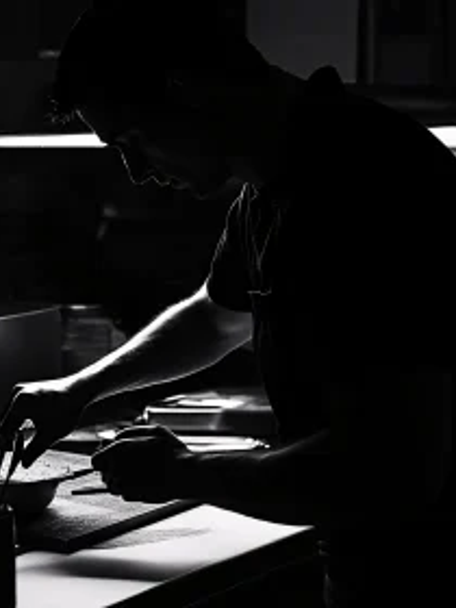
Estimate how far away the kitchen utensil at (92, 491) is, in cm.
207.1
